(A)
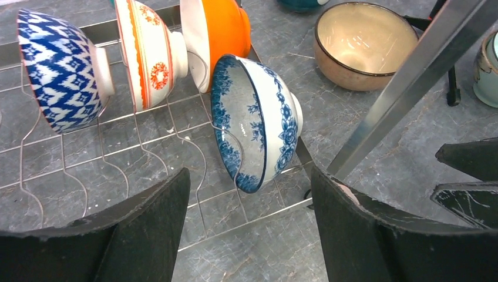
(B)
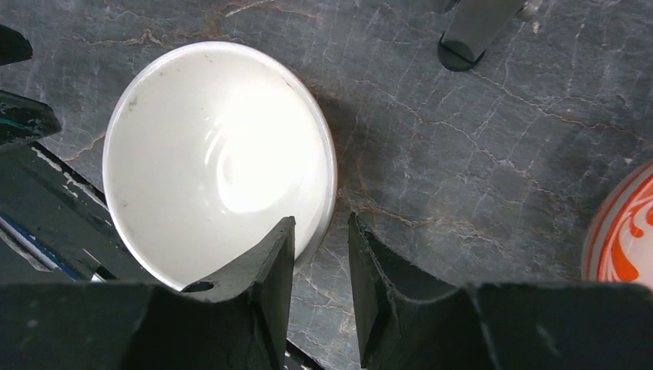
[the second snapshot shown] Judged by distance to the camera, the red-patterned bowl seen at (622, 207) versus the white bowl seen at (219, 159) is closer.
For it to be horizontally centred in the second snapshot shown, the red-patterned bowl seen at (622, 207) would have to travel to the left.
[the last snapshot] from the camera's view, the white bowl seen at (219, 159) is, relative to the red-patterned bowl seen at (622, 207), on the left.
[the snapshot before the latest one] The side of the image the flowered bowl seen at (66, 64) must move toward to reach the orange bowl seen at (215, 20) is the right.
